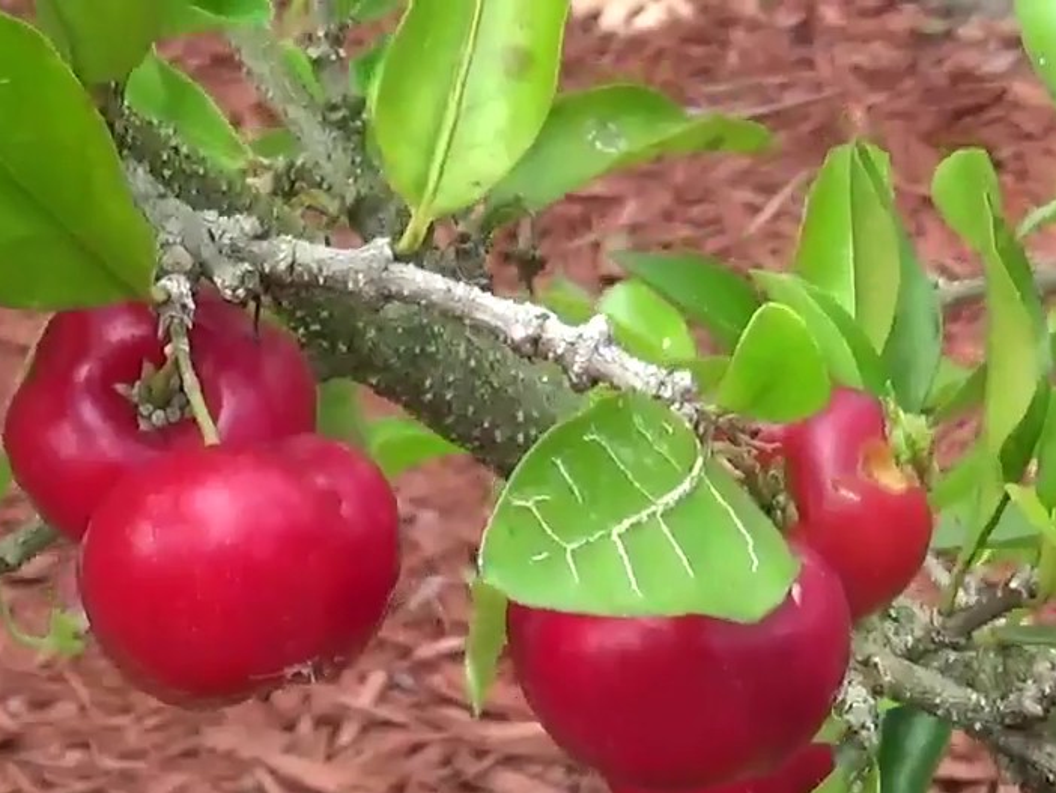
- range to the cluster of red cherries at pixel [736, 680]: 19.0 centimeters
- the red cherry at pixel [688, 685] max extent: 2.1 centimeters
